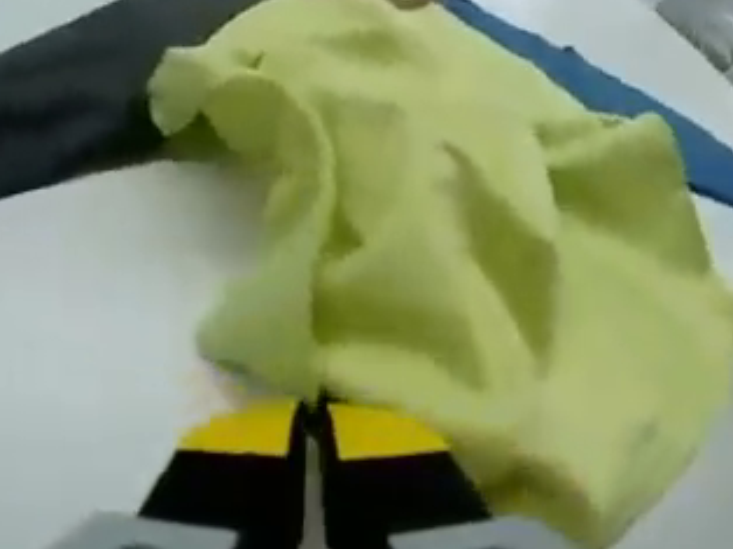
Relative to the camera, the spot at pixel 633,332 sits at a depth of 20.0 centimeters.
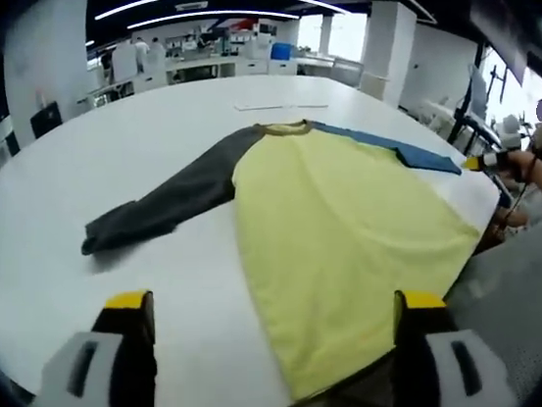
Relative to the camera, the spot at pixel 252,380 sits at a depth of 11.9 centimeters.
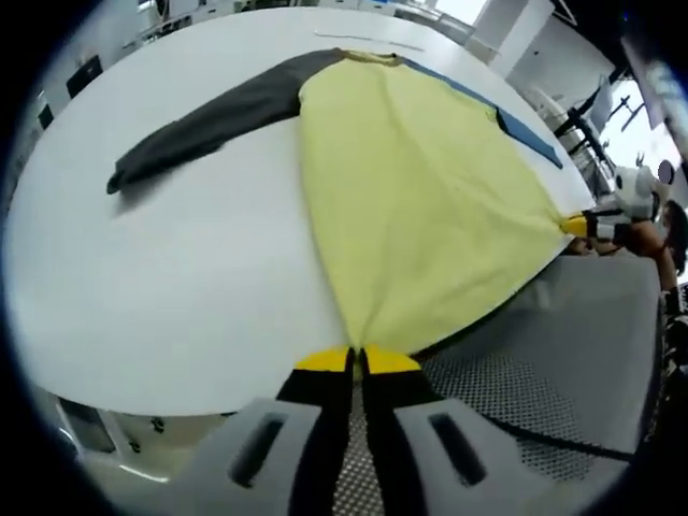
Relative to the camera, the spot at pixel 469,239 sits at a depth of 18.4 centimeters.
